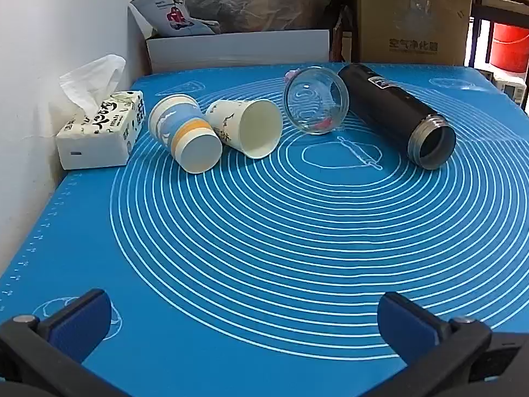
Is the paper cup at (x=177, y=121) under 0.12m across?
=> yes
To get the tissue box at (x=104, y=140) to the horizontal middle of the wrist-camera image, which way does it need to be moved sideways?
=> right
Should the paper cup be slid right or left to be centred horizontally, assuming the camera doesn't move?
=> right
